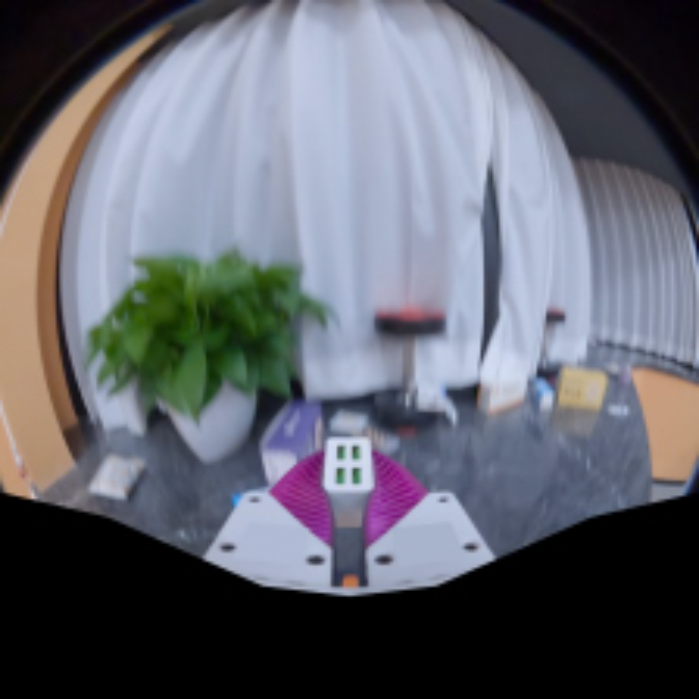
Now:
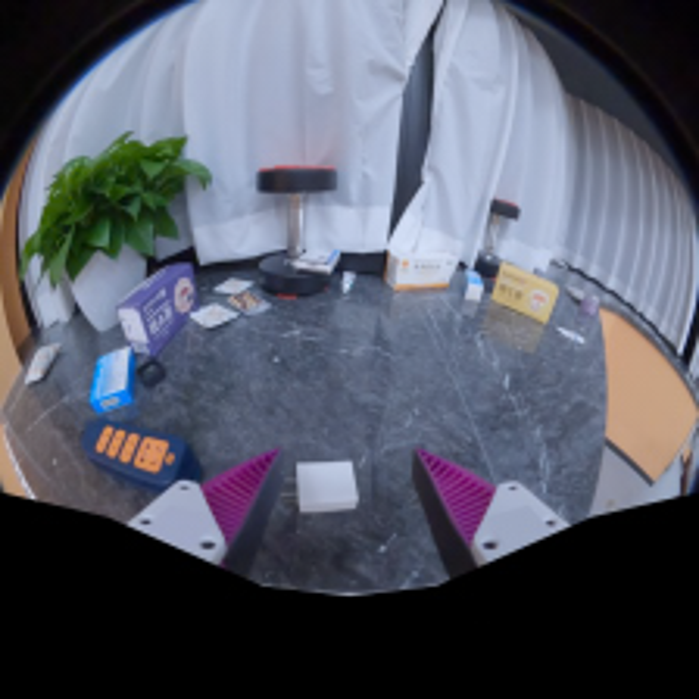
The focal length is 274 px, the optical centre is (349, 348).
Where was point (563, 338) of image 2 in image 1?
[613, 416]
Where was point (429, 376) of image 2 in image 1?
[543, 477]
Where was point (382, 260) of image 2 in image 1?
[474, 387]
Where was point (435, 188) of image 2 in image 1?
[510, 316]
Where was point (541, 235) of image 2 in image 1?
[579, 327]
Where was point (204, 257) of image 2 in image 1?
[311, 391]
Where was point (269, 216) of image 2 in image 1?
[375, 352]
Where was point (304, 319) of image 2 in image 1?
[436, 452]
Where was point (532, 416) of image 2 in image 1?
[608, 480]
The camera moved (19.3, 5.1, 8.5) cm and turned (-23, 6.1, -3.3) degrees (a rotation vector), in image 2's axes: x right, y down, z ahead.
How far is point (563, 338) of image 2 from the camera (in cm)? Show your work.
Same point in image 1: (613, 416)
Lens distortion: too large to triangulate
Depth by eye ≈ 53.1 cm
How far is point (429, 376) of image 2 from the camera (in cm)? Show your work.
Same point in image 1: (543, 477)
Lens distortion: too large to triangulate
Depth by eye ≈ 38.7 cm
